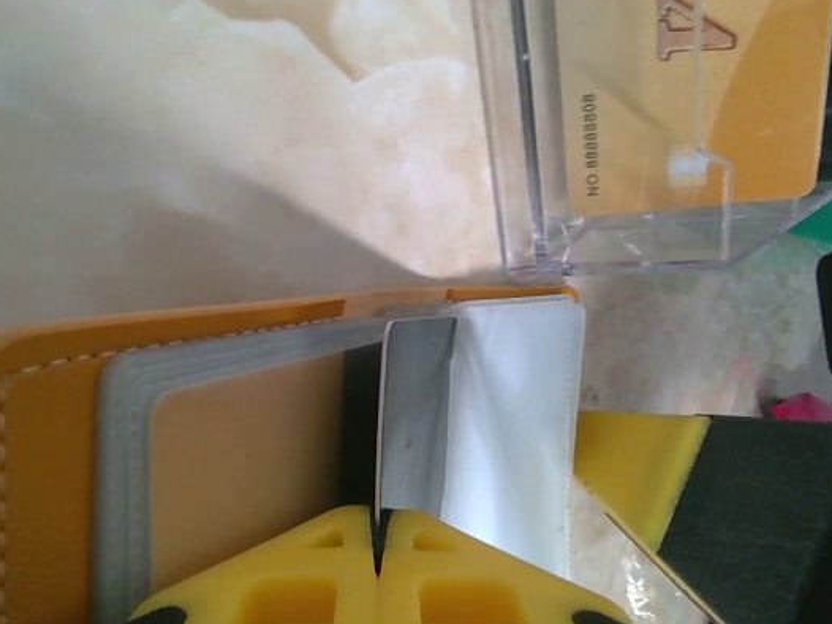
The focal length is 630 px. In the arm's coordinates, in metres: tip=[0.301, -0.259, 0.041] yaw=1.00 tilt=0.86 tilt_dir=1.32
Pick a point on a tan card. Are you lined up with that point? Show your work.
Tan card: at (674, 124)
Where the gripper would land if lowered straight down: (303, 504)
Gap right in the picture ≈ 0.094 m
Gap up in the picture ≈ 0.066 m
Picture right, in the arm's axes = (cos(yaw), sin(yaw)) = (cos(1.00), sin(1.00)) = (0.540, 0.841)
Picture up, in the arm's axes = (-sin(yaw), cos(yaw)) = (-0.841, 0.540)
Move = gap right * picture right + gap up * picture up = 0.094 * (0.540, 0.841) + 0.066 * (-0.841, 0.540) = (-0.005, 0.115) m
New position = tip + move = (0.301, -0.259) + (-0.005, 0.115) = (0.296, -0.144) m
Length of the move = sqrt((-0.005)^2 + 0.115^2) = 0.115 m
Lined up (within 0.02 m)? 0.115 >= 0.02, so no
